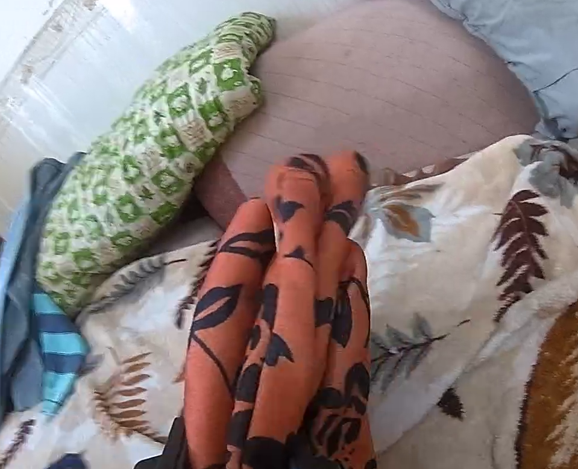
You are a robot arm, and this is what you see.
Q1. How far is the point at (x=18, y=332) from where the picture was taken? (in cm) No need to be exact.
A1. 51 centimeters.

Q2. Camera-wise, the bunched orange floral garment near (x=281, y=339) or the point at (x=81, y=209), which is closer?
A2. The bunched orange floral garment near (x=281, y=339).

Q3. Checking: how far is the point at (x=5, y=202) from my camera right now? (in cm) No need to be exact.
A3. 104 centimeters.

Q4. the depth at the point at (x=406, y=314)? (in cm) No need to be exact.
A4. 29 centimeters.

